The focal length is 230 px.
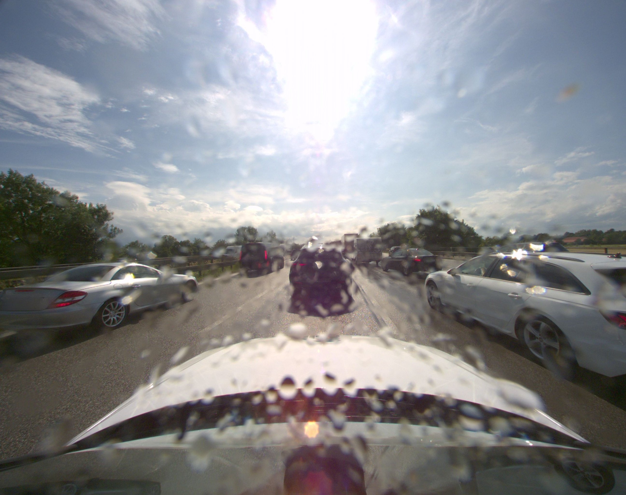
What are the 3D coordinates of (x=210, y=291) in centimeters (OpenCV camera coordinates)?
(-400, 167, 874)

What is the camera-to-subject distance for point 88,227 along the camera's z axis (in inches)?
1167

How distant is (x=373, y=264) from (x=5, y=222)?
1371 inches

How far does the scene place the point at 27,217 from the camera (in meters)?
22.2

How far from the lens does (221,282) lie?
1105cm

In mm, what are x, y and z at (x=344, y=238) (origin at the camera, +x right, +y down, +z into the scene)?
(5051, -1423, 43231)

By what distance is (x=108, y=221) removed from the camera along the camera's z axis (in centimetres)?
3259

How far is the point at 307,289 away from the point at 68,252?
41.2m

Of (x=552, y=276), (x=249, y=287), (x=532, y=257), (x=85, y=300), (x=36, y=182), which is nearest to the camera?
(x=552, y=276)

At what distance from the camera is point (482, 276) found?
4176 millimetres

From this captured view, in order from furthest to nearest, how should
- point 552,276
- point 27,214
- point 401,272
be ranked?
1. point 27,214
2. point 401,272
3. point 552,276

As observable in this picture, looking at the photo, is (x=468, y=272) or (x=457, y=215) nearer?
(x=468, y=272)

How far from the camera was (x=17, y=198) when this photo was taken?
2199cm

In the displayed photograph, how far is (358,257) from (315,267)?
13.9 metres

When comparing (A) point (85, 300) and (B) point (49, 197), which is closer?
(A) point (85, 300)

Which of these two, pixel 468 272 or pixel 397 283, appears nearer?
pixel 468 272

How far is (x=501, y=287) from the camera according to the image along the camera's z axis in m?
3.63

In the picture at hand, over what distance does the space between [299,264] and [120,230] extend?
3820 cm

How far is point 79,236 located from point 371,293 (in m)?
36.6

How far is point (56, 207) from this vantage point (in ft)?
79.5

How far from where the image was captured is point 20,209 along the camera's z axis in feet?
71.8

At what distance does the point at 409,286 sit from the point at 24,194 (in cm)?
3519

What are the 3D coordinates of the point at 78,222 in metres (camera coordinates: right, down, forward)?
(-26.30, -2.57, 25.75)
